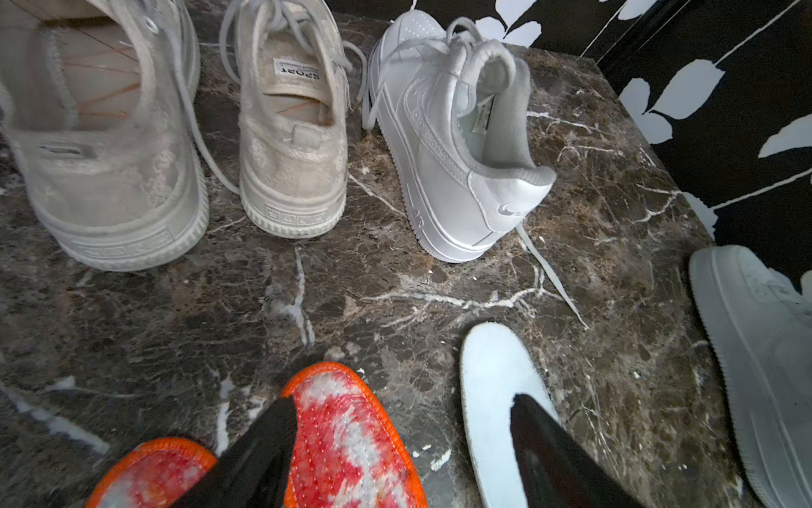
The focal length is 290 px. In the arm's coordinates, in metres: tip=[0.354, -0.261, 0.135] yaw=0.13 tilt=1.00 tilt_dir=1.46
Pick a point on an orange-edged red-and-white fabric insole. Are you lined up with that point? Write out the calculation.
Orange-edged red-and-white fabric insole: at (347, 439)
Spot straight below the gripper: (341, 407)
Error right in the picture ≈ 0.006 m
Error up in the picture ≈ -0.016 m
Picture right, in the arm's axes = (cos(yaw), sin(yaw)) = (cos(0.13), sin(0.13)) = (0.992, 0.130)
Picture up, in the arm's axes = (-sin(yaw), cos(yaw)) = (-0.130, 0.992)
Move = error right × picture right + error up × picture up = 0.006 × (0.992, 0.130) + (-0.016) × (-0.130, 0.992) = (0.008, -0.015) m
Goal = tip + move = (0.354, -0.261) + (0.008, -0.015) = (0.362, -0.276) m
Distance to move = √(0.008² + (-0.015)²) = 0.017 m
Lined up (within 0.02 m)? 0.017 < 0.02, so yes
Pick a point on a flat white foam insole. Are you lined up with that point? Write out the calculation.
Flat white foam insole: at (488, 386)
Spot straight below the gripper: (341, 407)
Error right in the picture ≈ 0.113 m
Error up in the picture ≈ 0.014 m
Picture right, in the arm's axes = (cos(yaw), sin(yaw)) = (cos(0.13), sin(0.13)) = (0.992, 0.130)
Picture up, in the arm's axes = (-sin(yaw), cos(yaw)) = (-0.130, 0.992)
Move = error right × picture right + error up × picture up = 0.113 × (0.992, 0.130) + 0.014 × (-0.130, 0.992) = (0.110, 0.029) m
Goal = tip + move = (0.354, -0.261) + (0.110, 0.029) = (0.464, -0.232) m
Distance to move = √(0.110² + 0.029²) = 0.114 m
Lined up (within 0.02 m)? 0.114 ≥ 0.02, so no
